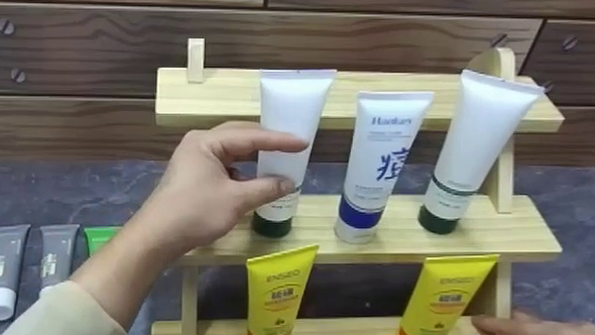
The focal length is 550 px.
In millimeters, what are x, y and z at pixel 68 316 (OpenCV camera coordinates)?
(-143, 93, 324)

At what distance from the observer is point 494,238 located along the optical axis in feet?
1.820

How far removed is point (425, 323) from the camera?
0.482 metres

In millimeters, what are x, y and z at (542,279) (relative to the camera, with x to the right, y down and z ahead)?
(302, 141, 716)

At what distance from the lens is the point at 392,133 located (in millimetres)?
453

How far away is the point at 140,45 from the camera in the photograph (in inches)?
26.42

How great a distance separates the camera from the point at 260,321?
1.505 ft

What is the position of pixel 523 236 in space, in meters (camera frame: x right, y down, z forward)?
(0.219, 0.069, 0.565)

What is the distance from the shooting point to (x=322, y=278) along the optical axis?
65.1 cm

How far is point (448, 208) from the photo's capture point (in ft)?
1.737

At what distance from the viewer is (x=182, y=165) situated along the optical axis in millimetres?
407

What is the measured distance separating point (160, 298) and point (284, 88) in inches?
11.76

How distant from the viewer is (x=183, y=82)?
52.9cm
